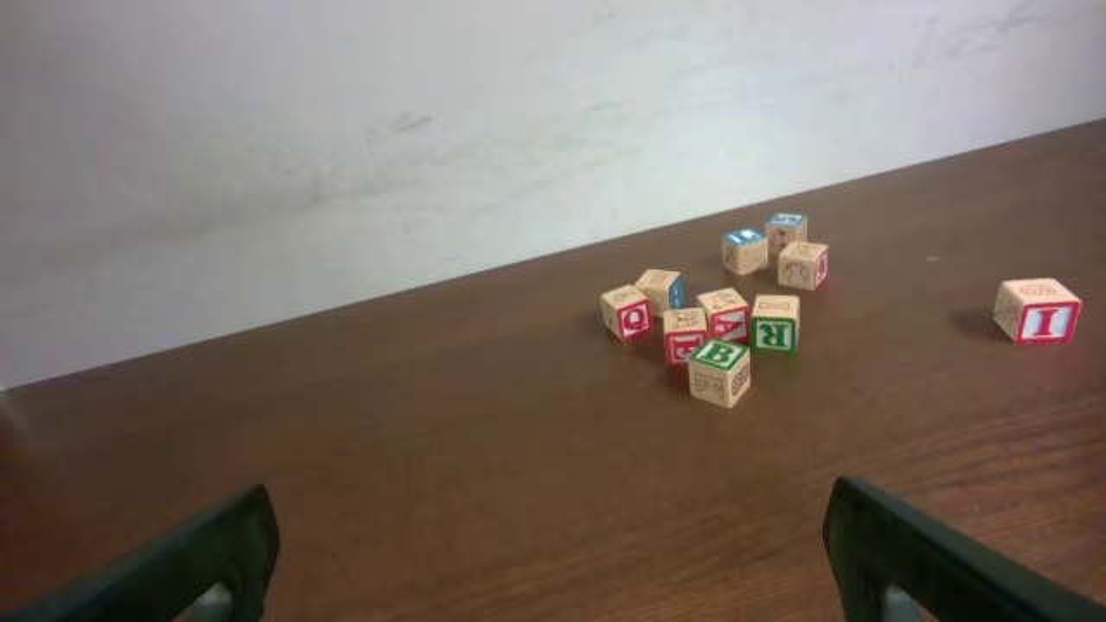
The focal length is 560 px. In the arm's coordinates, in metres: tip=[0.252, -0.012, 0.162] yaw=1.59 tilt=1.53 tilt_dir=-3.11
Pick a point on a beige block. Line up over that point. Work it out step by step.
Beige block: pixel (804, 258)
Going straight down, the gripper lands: below the picture
Offset right in the picture ≈ 0.180 m
Offset up in the picture ≈ 0.353 m
Picture right, in the arm's axes = (cos(yaw), sin(yaw)) = (cos(1.59), sin(1.59)) = (-0.019, 1.000)
Picture up, in the arm's axes = (-sin(yaw), cos(yaw)) = (-1.000, -0.019)
Move = offset right × picture right + offset up × picture up = 0.180 × (-0.019, 1.000) + 0.353 × (-1.000, -0.019) = (-0.356, 0.173) m
New position = tip + move = (0.252, -0.012) + (-0.356, 0.173) = (-0.104, 0.161) m
Distance to move = √((-0.356)² + 0.173²) = 0.396 m
Lined up before the move (within 0.02 m)? 0.396 ≥ 0.02, so no
